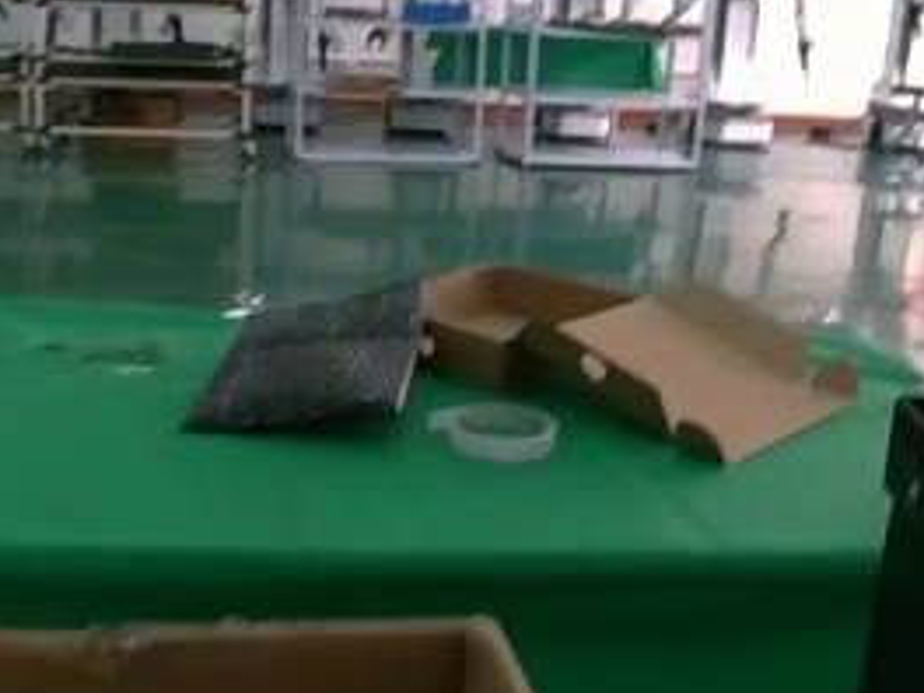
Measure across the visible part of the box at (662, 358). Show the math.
True size ≈ 40.5 cm
Opposite edges: (428, 283), (834, 413)
Apparent size = √((834 - 428)² + (413 - 283)²) = 426 px
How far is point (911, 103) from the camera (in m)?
7.757
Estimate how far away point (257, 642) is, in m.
0.398
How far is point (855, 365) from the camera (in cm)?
123.3
